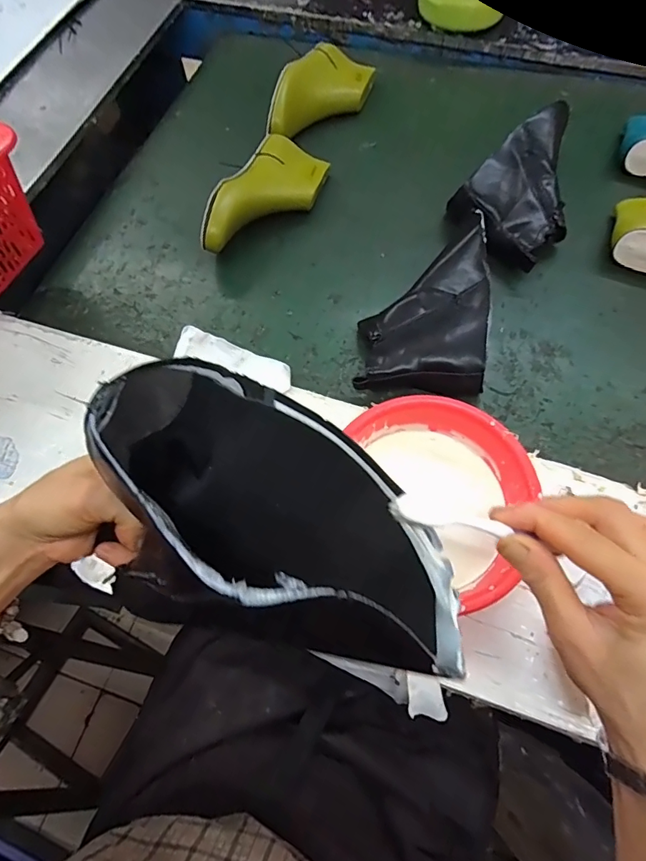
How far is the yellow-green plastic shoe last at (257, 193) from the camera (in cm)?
64.6
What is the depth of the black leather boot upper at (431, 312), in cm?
54.9
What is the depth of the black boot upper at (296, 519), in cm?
23.5
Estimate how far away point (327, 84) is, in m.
0.694
